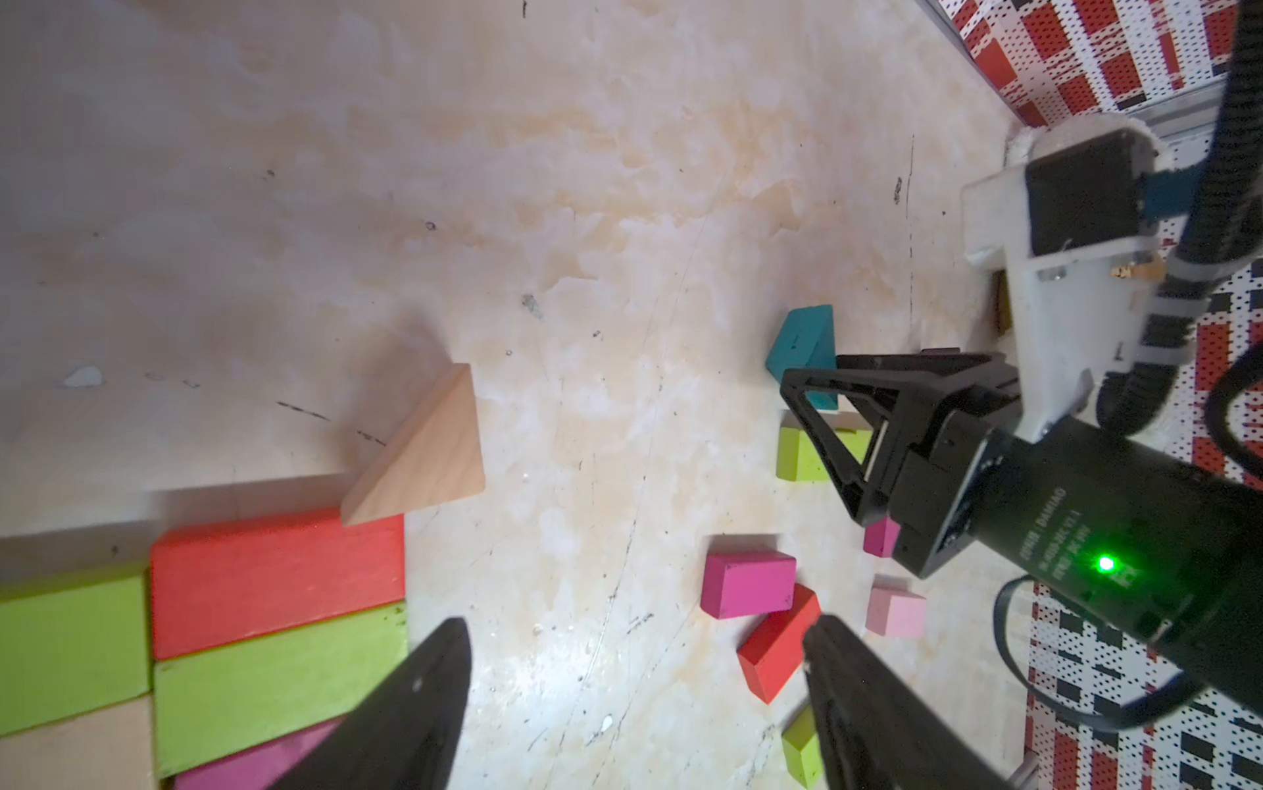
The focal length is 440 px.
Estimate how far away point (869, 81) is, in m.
0.322
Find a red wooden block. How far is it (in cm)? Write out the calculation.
Pixel: (252, 577)
Edges: (262, 517), (288, 628)
Size in pixels = √((288 - 262)² + (628 - 517)²) = 114 px
Physical size ≈ 3.2 cm
Distance = focal length × physical size / size in pixels = 440 × 3.2 / 114 = 12.4 cm
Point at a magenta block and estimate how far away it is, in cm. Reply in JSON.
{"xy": [747, 582], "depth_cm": 24.2}
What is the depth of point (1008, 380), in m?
0.179
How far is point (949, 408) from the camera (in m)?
0.169
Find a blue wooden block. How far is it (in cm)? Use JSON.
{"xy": [804, 341], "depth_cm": 25.2}
